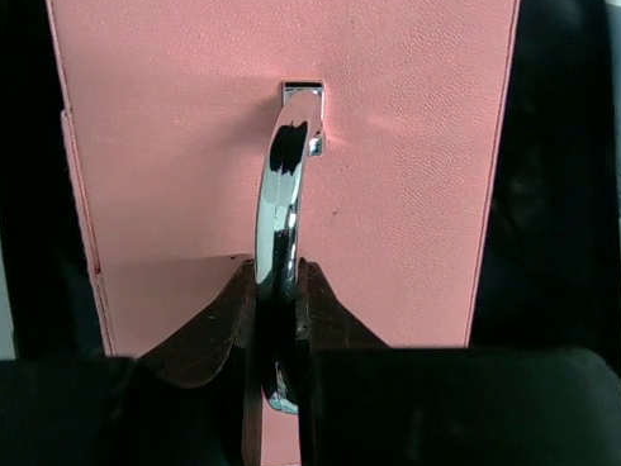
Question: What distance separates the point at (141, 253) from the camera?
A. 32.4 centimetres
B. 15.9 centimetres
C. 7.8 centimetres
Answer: B

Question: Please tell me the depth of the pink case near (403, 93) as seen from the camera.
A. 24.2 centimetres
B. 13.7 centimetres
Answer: B

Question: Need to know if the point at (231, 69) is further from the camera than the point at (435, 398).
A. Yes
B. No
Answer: A

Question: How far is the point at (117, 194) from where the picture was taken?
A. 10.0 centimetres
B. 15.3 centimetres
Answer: B

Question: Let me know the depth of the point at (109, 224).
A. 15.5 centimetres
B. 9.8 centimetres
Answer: A

